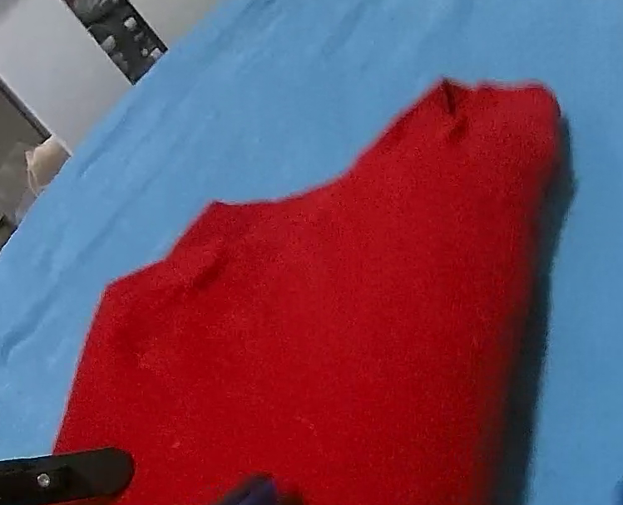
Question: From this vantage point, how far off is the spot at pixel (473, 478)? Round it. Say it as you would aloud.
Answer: Fourteen centimetres

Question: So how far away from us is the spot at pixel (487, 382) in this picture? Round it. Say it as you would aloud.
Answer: Sixteen centimetres

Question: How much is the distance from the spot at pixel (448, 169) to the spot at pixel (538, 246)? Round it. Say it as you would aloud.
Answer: Four centimetres

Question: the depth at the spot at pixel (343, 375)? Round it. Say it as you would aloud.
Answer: Eighteen centimetres

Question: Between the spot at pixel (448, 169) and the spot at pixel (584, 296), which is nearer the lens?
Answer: The spot at pixel (584, 296)

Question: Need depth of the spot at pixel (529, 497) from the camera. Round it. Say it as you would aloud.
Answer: Fourteen centimetres

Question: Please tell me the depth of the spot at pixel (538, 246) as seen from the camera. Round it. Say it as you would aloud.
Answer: Twenty centimetres

